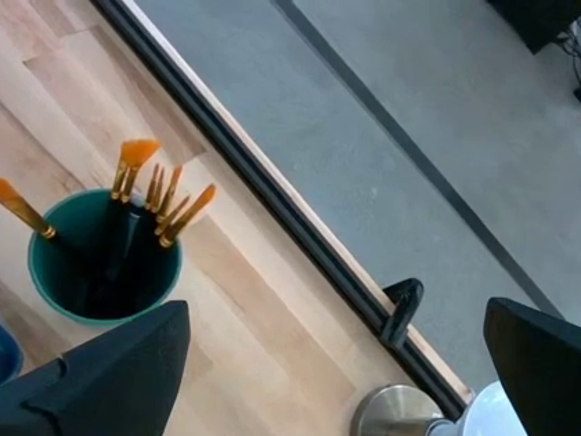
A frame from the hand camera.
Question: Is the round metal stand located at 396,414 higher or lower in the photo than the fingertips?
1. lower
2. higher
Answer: 1. lower

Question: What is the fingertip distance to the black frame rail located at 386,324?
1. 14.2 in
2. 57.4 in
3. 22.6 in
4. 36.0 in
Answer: 1. 14.2 in

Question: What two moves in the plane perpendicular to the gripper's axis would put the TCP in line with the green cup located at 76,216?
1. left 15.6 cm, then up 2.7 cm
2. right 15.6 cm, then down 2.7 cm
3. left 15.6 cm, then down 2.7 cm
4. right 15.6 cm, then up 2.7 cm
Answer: 3. left 15.6 cm, then down 2.7 cm

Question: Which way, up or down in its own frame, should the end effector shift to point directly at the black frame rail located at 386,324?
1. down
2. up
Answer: 1. down

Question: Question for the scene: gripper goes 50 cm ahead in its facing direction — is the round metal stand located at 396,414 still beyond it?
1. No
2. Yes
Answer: 1. No

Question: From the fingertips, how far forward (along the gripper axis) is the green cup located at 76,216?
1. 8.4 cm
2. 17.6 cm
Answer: 2. 17.6 cm

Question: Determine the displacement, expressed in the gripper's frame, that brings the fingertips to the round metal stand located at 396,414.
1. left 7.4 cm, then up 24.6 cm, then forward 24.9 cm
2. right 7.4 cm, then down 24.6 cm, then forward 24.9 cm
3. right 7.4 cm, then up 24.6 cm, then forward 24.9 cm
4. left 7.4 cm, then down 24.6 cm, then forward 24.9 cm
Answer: 2. right 7.4 cm, then down 24.6 cm, then forward 24.9 cm

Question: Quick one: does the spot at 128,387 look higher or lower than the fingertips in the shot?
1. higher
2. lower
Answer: 2. lower

